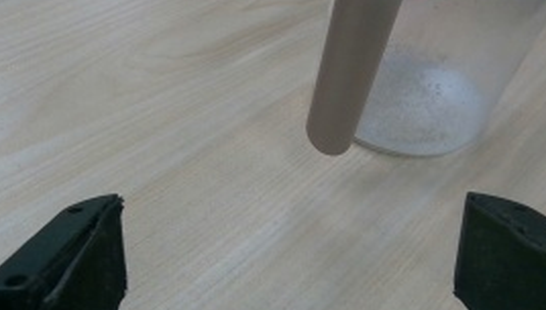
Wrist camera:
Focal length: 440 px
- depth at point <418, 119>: 173 millimeters
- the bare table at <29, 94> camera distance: 196 millimeters
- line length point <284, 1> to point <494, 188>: 165 millimeters
